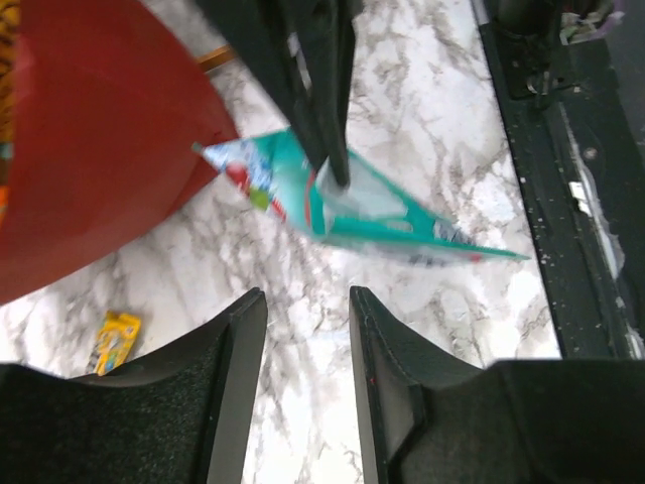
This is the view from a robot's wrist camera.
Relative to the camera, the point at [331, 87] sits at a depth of 0.156 m.
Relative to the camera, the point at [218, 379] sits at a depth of 0.081 m.
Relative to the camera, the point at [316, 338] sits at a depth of 0.437 m.
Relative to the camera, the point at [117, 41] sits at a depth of 0.343 m.
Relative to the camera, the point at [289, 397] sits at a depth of 0.429 m.
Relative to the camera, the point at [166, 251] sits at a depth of 0.492 m.
